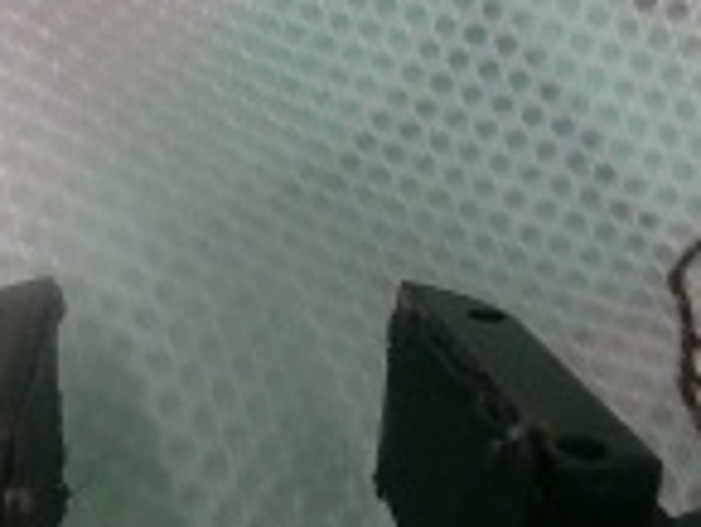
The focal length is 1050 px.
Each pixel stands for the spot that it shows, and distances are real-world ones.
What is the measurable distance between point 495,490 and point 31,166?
8.2 centimetres

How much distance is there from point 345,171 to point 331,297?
2.3 centimetres

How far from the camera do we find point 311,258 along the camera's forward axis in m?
0.14

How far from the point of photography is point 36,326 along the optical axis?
88 mm

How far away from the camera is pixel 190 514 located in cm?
10.7

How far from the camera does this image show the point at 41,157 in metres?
0.14

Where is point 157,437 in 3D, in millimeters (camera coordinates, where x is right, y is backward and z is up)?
(-21, -114, -19)

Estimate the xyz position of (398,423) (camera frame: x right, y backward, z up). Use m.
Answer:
(0.004, -0.099, -0.015)

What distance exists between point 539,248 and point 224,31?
53mm

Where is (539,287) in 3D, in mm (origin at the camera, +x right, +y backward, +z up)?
(24, -146, -3)

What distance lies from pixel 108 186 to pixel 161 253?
1.2 centimetres

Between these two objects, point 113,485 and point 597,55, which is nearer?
point 113,485

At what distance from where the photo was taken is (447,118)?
15.2cm

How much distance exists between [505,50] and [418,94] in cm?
1.4

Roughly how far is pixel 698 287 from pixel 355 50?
0.181 feet

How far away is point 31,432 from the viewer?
0.263ft

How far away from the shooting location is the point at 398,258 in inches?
5.62

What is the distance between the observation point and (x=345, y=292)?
0.13 meters

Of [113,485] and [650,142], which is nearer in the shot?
[113,485]

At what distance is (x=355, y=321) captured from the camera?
0.422ft
